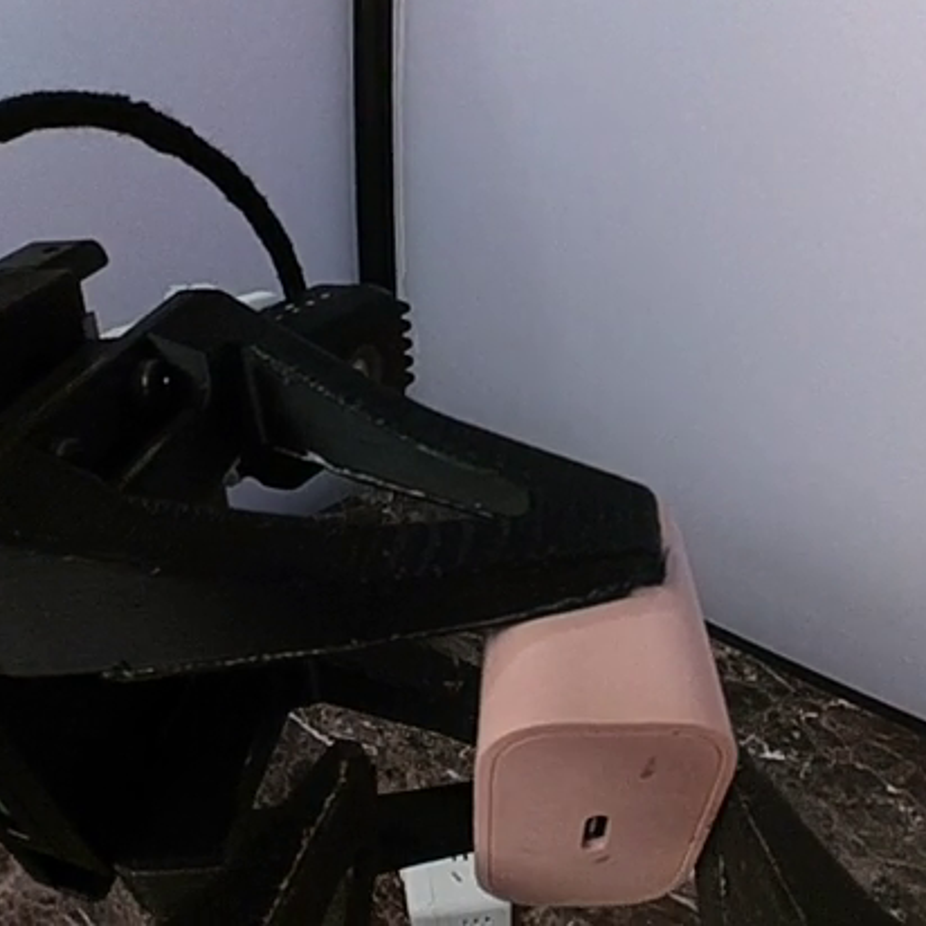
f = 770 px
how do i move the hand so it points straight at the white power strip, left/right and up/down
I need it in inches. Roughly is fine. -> Just 2 inches left and 13 inches down.
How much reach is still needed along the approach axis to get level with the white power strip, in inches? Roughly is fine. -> Estimated 6 inches.
